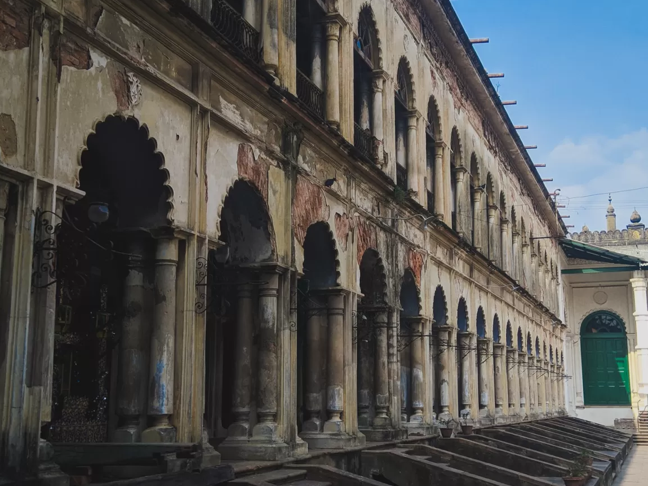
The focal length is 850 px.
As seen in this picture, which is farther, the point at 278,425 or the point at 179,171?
the point at 278,425

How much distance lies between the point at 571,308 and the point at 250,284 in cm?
3528

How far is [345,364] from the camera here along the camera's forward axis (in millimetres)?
12810

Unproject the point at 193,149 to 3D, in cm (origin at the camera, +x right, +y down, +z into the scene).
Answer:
(-136, -98, 890)

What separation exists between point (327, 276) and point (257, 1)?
4135 mm

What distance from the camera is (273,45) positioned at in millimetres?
10950

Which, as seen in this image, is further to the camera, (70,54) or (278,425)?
(278,425)

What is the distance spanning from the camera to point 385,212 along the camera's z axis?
15169mm

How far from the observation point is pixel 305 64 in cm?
1537

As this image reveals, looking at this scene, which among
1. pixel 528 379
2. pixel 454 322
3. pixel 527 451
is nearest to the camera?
pixel 527 451

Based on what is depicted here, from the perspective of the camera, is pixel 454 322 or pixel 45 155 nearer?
pixel 45 155

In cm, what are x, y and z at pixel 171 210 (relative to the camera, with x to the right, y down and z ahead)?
(-152, -32, 847)

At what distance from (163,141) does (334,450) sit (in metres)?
5.27

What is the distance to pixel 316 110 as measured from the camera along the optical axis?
12643 millimetres

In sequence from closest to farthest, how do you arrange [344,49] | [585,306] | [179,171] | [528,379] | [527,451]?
[179,171] → [344,49] → [527,451] → [528,379] → [585,306]

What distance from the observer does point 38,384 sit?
6.41 metres

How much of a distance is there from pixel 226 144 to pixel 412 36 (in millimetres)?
9130

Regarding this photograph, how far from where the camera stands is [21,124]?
6.45 meters

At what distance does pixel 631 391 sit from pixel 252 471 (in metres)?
35.2

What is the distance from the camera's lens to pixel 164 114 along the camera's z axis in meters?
8.46

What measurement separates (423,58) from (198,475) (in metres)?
12.9

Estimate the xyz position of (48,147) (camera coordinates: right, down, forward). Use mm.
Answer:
(-2154, -748, 6681)

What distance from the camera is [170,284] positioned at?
8.58 metres
